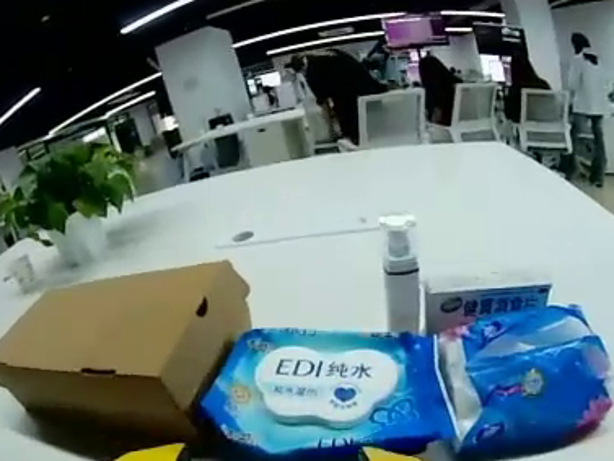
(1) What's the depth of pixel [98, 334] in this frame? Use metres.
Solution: 0.244m from the camera.
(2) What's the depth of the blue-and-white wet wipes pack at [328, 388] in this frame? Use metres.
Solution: 0.225m from the camera.
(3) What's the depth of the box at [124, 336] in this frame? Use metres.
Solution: 0.236m from the camera.
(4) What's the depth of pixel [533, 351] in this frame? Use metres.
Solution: 0.184m from the camera.
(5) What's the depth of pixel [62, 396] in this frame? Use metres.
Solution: 0.228m from the camera.
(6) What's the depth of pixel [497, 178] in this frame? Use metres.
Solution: 0.659m from the camera.
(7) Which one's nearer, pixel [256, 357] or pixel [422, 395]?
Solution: Pretty sure it's pixel [422, 395].
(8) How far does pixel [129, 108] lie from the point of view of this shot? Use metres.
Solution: I'd estimate 5.408m.
